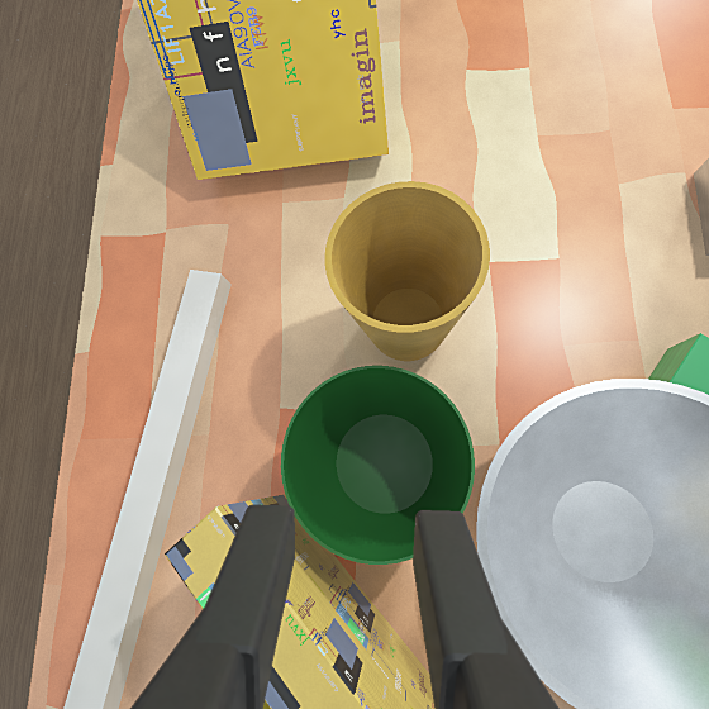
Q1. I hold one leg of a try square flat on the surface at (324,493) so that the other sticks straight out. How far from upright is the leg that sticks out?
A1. 73 deg

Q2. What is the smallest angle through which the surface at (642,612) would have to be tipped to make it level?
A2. 50 deg

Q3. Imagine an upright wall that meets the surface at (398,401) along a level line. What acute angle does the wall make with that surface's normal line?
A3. 71 deg

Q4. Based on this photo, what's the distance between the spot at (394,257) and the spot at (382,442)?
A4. 10.3 cm

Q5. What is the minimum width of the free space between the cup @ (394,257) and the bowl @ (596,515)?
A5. 5.2 cm

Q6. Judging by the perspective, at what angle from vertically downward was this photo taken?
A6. 16 deg

